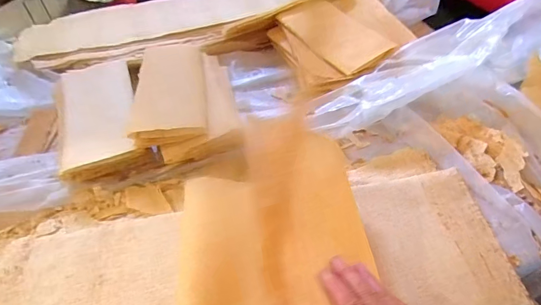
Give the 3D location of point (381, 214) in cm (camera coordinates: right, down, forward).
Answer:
(15.4, 8.5, 51.3)

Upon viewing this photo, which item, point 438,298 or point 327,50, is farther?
point 327,50

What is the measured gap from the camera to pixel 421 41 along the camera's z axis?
0.677 meters

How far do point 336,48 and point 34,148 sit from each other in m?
0.562

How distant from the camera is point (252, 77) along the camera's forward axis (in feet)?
2.623

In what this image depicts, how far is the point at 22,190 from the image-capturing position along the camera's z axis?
23.56 inches

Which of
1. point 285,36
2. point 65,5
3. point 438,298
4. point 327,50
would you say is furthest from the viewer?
point 65,5

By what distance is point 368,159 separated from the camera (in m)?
0.603

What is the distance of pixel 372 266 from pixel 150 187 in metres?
0.360

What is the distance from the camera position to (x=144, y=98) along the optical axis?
664 mm

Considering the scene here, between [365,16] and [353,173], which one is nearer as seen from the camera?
[353,173]

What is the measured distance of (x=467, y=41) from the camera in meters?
0.643

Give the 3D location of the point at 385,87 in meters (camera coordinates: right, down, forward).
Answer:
(0.188, -0.105, 0.620)

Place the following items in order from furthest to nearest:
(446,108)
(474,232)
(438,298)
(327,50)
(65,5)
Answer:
1. (65,5)
2. (327,50)
3. (446,108)
4. (474,232)
5. (438,298)

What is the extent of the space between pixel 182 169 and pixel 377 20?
48.0cm

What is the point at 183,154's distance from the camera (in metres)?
0.596

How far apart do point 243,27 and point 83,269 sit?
0.576 metres

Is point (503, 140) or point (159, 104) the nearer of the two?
point (503, 140)

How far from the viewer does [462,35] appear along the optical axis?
0.651 metres

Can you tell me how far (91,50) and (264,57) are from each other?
1.237ft

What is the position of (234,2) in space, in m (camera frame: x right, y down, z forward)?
(-0.090, -0.394, 1.066)

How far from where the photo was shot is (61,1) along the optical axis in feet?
6.601

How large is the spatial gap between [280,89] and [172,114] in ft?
0.802
